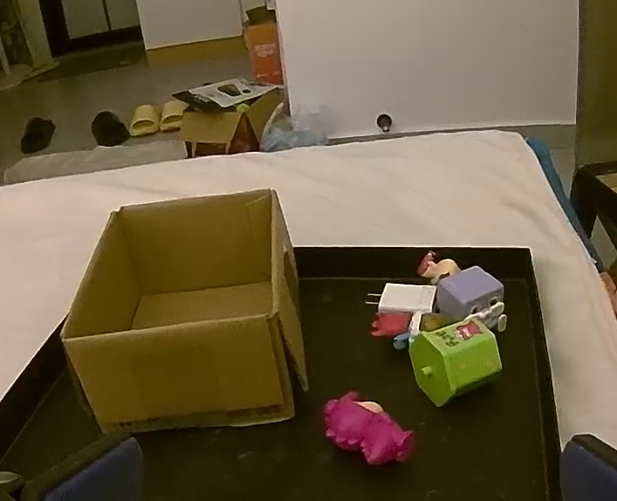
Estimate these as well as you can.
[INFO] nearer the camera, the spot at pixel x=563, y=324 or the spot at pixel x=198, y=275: the spot at pixel x=563, y=324
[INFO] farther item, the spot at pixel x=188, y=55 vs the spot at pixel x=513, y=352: the spot at pixel x=188, y=55
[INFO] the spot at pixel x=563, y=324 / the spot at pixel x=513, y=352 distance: 2 inches
